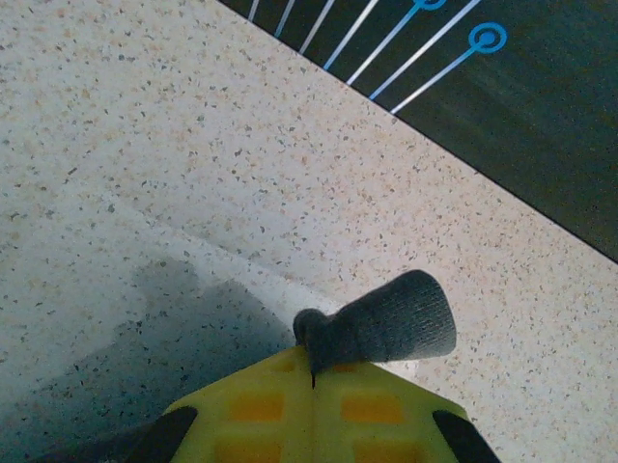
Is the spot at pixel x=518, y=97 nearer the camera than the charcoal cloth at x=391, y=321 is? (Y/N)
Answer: N.
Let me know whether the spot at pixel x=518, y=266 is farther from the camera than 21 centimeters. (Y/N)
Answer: Y.
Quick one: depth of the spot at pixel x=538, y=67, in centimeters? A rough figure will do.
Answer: 19 centimeters.
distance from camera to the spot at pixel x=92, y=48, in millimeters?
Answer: 200 millimeters.
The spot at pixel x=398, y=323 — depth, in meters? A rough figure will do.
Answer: 0.09 meters.
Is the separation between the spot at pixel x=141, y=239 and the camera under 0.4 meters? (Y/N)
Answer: Y.
